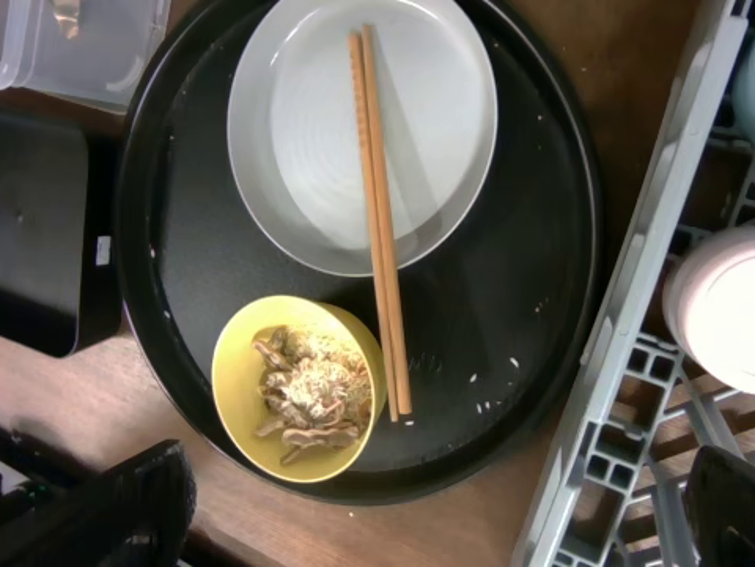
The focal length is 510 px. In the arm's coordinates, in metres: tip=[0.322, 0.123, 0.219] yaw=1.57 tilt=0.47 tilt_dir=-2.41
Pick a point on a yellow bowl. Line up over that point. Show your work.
Yellow bowl: at (282, 309)
Where the gripper would land: (553, 310)
Error right in the picture ~ -0.169 m
Error up in the picture ~ -0.004 m
Picture right, in the arm's axes = (cos(yaw), sin(yaw)) = (cos(1.57), sin(1.57)) = (0.001, 1.000)
Picture up, in the arm's axes = (-sin(yaw), cos(yaw)) = (-1.000, 0.001)
Move = error right * picture right + error up * picture up = -0.169 * (0.001, 1.000) + (-0.004) * (-1.000, 0.001) = (0.004, -0.169) m
Goal = tip + move = (0.322, 0.123) + (0.004, -0.169) = (0.326, -0.046) m
Length of the move = sqrt(0.004**2 + (-0.169)**2) = 0.169 m
Lined up before the move (within 0.02 m)? 0.169 >= 0.02, so no
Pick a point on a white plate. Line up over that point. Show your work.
White plate: at (291, 115)
Where the gripper would land: (553, 310)
Error right in the picture ~ -0.179 m
Error up in the picture ~ 0.126 m
Picture right, in the arm's axes = (cos(yaw), sin(yaw)) = (cos(1.57), sin(1.57)) = (0.001, 1.000)
Picture up, in the arm's axes = (-sin(yaw), cos(yaw)) = (-1.000, 0.001)
Move = error right * picture right + error up * picture up = -0.179 * (0.001, 1.000) + 0.126 * (-1.000, 0.001) = (-0.126, -0.179) m
Goal = tip + move = (0.322, 0.123) + (-0.126, -0.179) = (0.196, -0.056) m
Length of the move = sqrt((-0.126)**2 + (-0.179)**2) = 0.219 m
Lined up before the move (within 0.02 m)? 0.219 >= 0.02, so no
